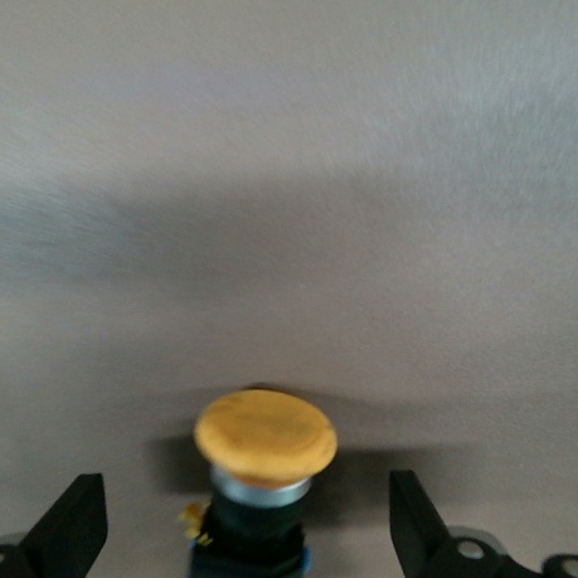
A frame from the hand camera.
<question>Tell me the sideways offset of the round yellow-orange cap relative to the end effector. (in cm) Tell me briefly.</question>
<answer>Roughly 0.7 centimetres to the right for the round yellow-orange cap.</answer>
